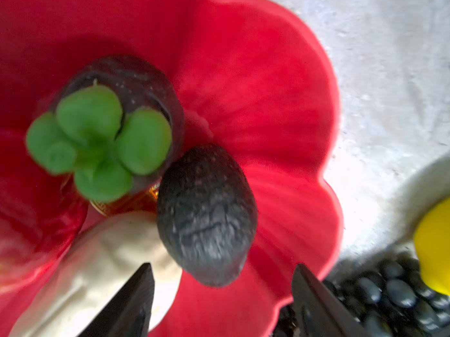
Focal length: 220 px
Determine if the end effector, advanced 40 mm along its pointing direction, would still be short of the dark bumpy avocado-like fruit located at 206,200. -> no
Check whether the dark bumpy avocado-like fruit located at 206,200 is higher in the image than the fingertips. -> yes
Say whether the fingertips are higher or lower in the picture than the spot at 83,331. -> higher
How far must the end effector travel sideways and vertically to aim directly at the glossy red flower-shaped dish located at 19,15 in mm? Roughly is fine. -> left: 83, up: 94
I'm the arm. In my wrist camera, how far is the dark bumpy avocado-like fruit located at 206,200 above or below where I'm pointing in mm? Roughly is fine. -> up: 23
